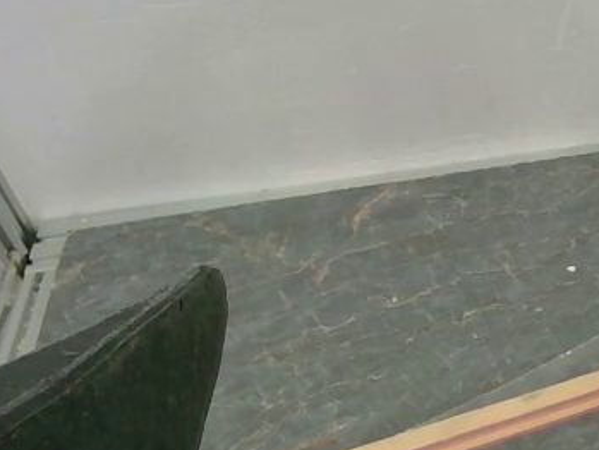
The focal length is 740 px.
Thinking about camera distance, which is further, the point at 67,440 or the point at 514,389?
the point at 514,389

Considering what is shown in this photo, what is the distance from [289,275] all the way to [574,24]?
35.2 cm

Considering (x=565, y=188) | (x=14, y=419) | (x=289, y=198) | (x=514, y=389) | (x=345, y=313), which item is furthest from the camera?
(x=289, y=198)

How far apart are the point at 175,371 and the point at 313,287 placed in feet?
1.77

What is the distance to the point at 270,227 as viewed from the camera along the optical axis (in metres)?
0.73

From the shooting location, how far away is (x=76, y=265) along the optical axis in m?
0.74

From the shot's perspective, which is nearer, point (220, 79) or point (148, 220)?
point (220, 79)

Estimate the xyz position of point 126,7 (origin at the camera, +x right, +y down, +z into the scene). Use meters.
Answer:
(-0.142, -0.183, 0.655)

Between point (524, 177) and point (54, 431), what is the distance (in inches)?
26.49

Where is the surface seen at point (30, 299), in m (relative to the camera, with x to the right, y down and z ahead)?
(-0.234, 0.065, 0.725)

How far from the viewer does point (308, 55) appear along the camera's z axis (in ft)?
2.24

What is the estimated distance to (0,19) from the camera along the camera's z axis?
664mm

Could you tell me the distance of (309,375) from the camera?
60.1 centimetres

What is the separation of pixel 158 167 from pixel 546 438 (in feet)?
1.49

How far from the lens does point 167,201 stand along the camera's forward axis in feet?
2.58

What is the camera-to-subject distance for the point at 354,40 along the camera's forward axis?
2.202 feet

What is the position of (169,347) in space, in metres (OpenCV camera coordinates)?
(-0.020, 0.019, 0.124)

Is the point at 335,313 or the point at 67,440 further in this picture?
the point at 335,313

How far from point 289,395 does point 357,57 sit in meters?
0.31

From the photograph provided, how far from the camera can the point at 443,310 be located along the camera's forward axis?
619 mm

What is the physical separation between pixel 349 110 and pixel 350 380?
0.27 m

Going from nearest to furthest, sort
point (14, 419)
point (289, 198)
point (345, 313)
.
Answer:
point (14, 419)
point (345, 313)
point (289, 198)

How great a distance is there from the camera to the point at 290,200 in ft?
2.47
